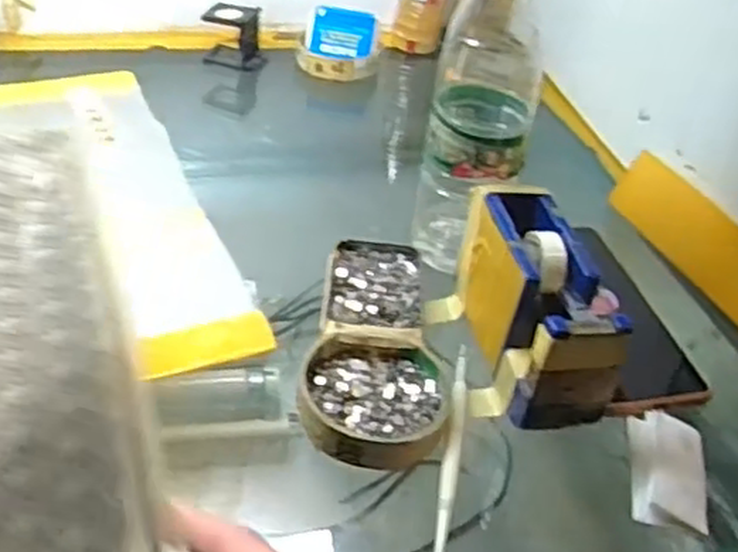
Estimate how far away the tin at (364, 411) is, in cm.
43.7
